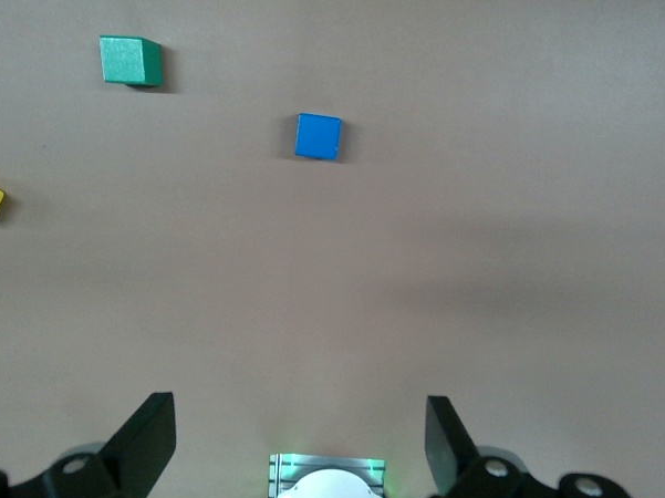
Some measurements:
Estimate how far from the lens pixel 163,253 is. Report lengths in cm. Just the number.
60.4
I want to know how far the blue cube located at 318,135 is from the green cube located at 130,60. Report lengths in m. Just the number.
0.227
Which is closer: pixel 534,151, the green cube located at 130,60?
green cube located at 130,60
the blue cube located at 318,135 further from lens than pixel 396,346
No.
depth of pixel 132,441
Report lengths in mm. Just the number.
118
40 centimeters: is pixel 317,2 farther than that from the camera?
Yes.
